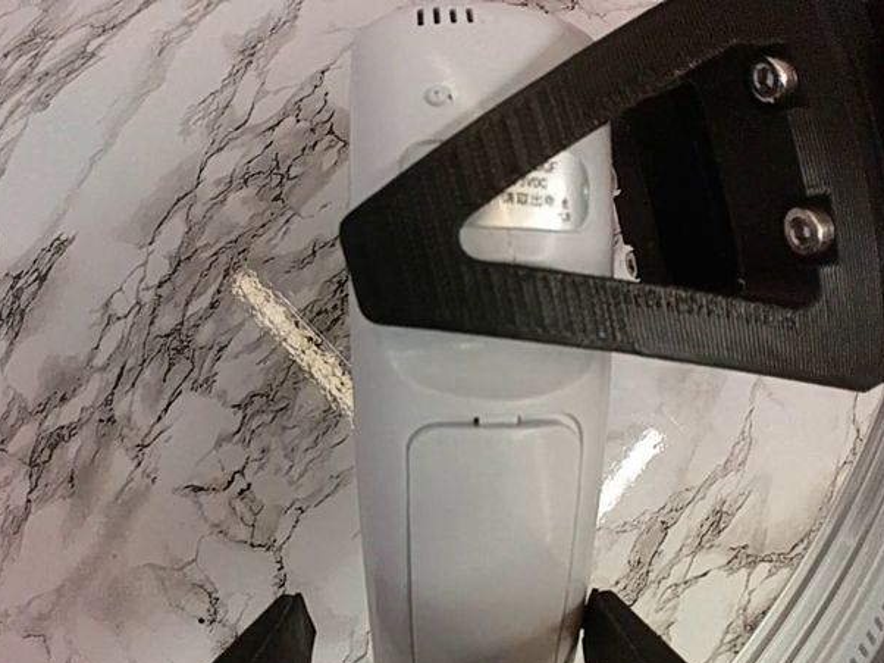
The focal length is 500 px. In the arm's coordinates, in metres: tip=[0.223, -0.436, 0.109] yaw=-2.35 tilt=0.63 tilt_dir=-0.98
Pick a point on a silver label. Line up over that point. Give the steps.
Silver label: pixel (546, 199)
Spot straight below the gripper: (445, 620)
Gap right in the image ≈ 0.010 m
Gap up in the image ≈ 0.069 m
Image right, in the arm's axes = (cos(yaw), sin(yaw)) = (cos(-2.35), sin(-2.35)) = (-0.703, -0.711)
Image up, in the arm's axes = (-sin(yaw), cos(yaw)) = (0.711, -0.703)
Move = gap right · image right + gap up · image up = 0.010 · (-0.703, -0.711) + 0.069 · (0.711, -0.703) = (0.042, -0.056) m
New position = tip + move = (0.223, -0.436) + (0.042, -0.056) = (0.265, -0.492) m
Distance to move = √(0.042² + (-0.056)²) = 0.070 m
Lined up before the move (within 0.02 m)? 0.070 ≥ 0.02, so no
